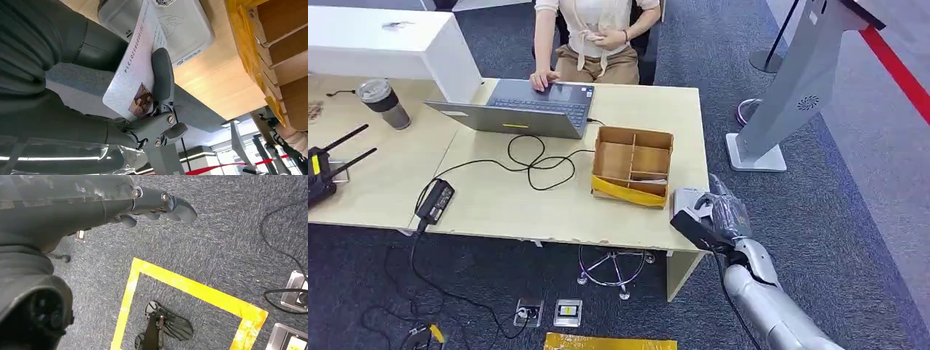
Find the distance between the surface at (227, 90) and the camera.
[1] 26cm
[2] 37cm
[2]
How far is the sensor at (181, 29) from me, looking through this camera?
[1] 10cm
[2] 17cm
[2]
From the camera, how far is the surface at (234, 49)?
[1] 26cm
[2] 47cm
[1]
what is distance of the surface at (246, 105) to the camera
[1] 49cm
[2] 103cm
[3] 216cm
[1]
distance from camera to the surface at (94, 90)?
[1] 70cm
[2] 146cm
[2]
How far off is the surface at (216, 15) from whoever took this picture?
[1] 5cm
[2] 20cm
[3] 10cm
[2]
